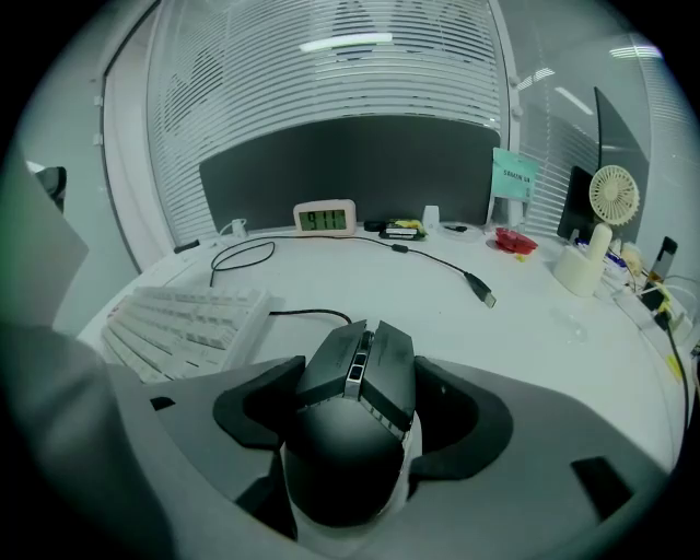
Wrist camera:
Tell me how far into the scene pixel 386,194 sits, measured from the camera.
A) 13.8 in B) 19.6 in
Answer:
A
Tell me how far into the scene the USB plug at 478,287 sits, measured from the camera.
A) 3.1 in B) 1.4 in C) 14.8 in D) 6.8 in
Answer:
D
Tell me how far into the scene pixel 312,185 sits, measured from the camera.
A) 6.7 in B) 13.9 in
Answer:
B
